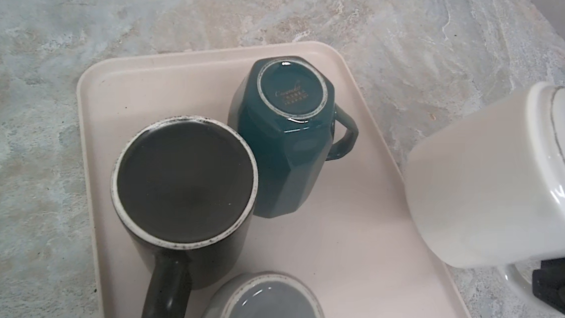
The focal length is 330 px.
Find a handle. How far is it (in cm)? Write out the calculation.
Location: (170, 284)
Edge pixels: (145, 299), (186, 308)
Size in the image = √((186 - 145)² + (308 - 299)²) = 42 px
True size ≈ 2.1 cm
Distance = focal length × true size / size in the image = 330 × 2.1 / 42 = 16.5 cm
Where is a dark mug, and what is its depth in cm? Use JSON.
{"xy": [187, 172], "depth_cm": 18.8}
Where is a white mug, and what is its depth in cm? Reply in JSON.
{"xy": [516, 184], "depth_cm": 17.6}
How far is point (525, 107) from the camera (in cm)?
17.9
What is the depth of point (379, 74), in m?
0.405
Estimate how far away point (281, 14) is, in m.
0.413
